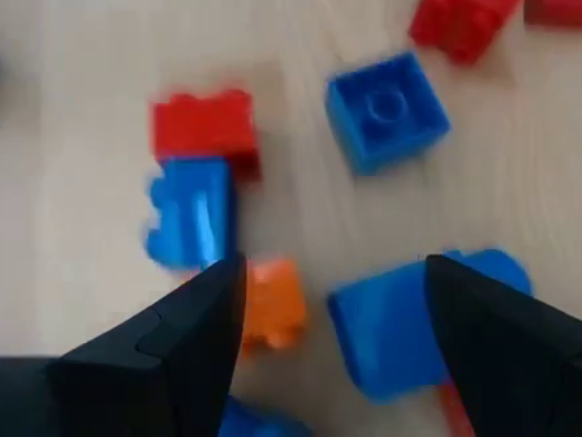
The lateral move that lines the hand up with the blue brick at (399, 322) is 1.8cm to the right.
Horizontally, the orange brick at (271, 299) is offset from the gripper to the left.
